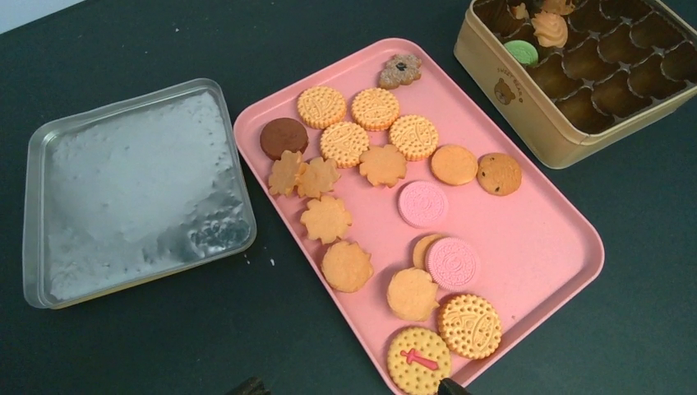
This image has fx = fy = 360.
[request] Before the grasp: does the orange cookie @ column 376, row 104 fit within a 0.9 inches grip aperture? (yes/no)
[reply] no
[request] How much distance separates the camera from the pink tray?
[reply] 12.3 inches
